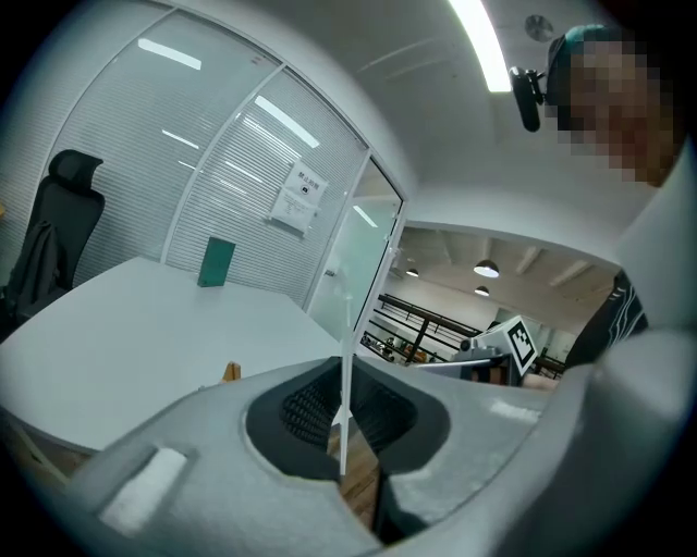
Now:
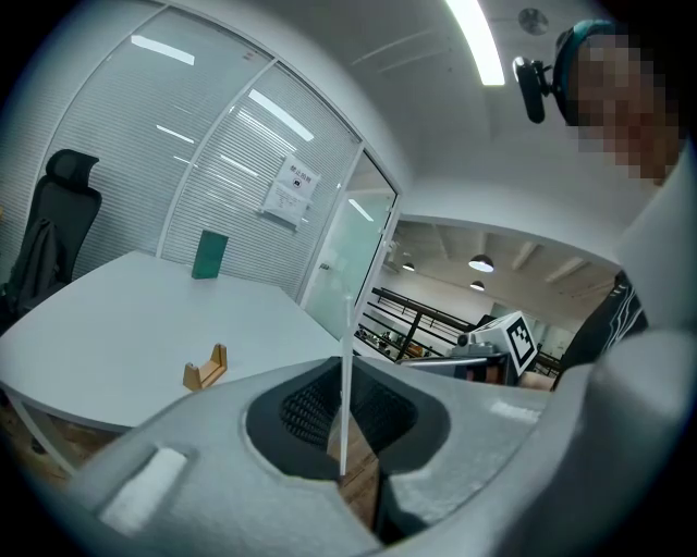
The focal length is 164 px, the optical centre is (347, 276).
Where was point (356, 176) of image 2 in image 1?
[363, 183]
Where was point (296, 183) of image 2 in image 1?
[304, 189]
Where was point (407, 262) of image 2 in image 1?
[411, 268]
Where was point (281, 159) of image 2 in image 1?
[288, 165]
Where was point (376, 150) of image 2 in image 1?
[382, 157]
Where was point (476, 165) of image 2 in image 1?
[481, 171]
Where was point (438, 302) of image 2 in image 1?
[442, 308]
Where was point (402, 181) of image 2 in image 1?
[407, 187]
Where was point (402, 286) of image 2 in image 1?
[406, 292]
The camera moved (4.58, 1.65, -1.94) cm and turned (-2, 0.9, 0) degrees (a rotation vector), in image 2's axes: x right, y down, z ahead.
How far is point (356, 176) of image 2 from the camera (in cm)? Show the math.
Same point in image 1: (363, 183)
Lens distortion: too large to triangulate
Depth ≈ 166.5 cm
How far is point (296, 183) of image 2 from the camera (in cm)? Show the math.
Same point in image 1: (304, 189)
Lens distortion: too large to triangulate
Depth ≈ 116.5 cm
